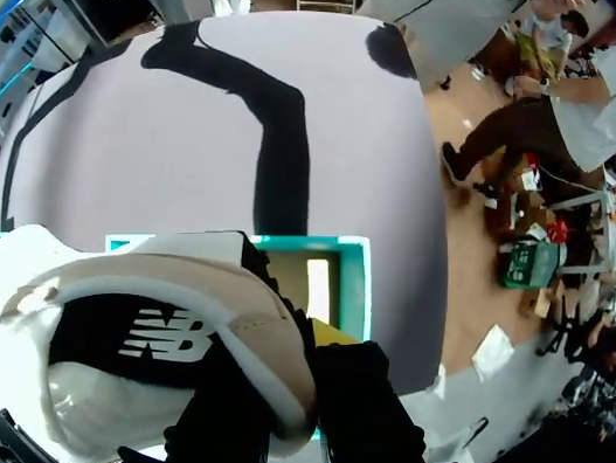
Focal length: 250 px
I'd like to know the distance between the spot at x=202, y=32 and the spot at x=385, y=254. [centimeters] Reply in plain English.
Straight line: 72.8cm.
distance camera the spot at x=341, y=119
[centimeters] Reply in plain English.
46.9cm or so.
what's the real distance the spot at x=403, y=68 to the spot at x=198, y=101
[centimeters] Reply in plain English.
51.0cm
For the spot at x=202, y=32 and the spot at x=493, y=256, which is farther from the camera? Reply in plain English.
The spot at x=493, y=256 is farther.
